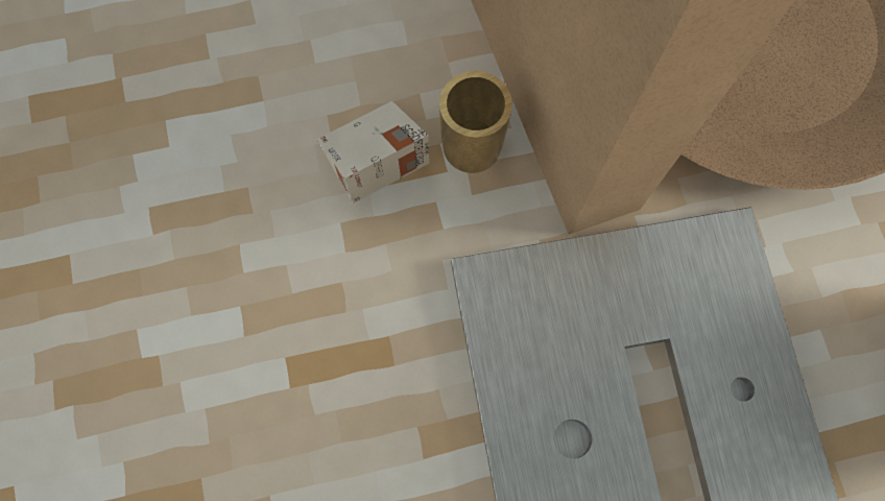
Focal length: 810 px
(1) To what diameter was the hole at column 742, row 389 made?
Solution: 1.1 centimetres
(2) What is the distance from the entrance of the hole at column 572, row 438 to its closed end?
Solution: 0.8 centimetres
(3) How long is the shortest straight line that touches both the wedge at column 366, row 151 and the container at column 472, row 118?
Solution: 0.7 centimetres
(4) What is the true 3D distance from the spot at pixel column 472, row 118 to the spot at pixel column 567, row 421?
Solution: 15.7 centimetres
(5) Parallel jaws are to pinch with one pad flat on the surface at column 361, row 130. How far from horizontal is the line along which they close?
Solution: 49 deg
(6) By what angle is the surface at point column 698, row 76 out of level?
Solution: 90 deg
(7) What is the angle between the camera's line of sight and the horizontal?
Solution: 74 deg
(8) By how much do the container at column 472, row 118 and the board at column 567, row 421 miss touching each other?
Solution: 4.4 centimetres
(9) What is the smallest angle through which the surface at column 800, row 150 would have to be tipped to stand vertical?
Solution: 62 deg
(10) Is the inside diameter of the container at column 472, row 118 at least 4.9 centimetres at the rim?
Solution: no
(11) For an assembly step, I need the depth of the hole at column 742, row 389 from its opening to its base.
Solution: 0.7 centimetres
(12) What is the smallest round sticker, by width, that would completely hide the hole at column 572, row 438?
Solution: 1.7 centimetres
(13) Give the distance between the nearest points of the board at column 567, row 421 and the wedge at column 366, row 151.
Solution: 5.1 centimetres
